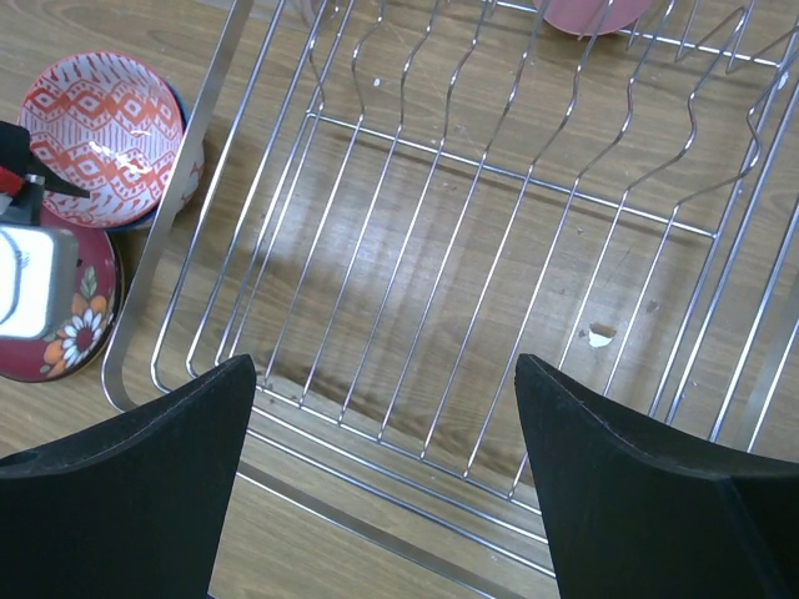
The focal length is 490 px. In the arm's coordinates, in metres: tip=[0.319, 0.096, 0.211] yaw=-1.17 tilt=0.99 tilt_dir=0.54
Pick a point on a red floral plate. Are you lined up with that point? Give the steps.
Red floral plate: at (48, 358)
Going straight down, the gripper lands at: (453, 359)
Offset right in the picture ≈ -0.326 m
Offset up in the picture ≈ 0.003 m
Picture right, in the arm's axes = (cos(yaw), sin(yaw)) = (cos(-1.17), sin(-1.17)) = (0.390, -0.921)
Picture up, in the arm's axes = (-sin(yaw), cos(yaw)) = (0.921, 0.390)
Move = offset right × picture right + offset up × picture up = -0.326 × (0.390, -0.921) + 0.003 × (0.921, 0.390) = (-0.124, 0.301) m
Goal = tip + move = (0.319, 0.096) + (-0.124, 0.301) = (0.195, 0.397) m
Length of the move = √((-0.124)² + 0.301²) = 0.326 m
Lined up (within 0.02 m)? 0.326 ≥ 0.02, so no
